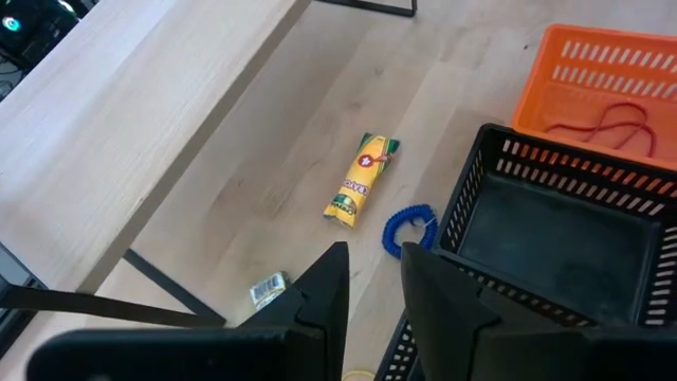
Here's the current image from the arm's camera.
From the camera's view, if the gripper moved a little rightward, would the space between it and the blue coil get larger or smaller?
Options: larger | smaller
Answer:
smaller
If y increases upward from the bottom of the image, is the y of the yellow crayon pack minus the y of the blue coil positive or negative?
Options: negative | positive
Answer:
positive
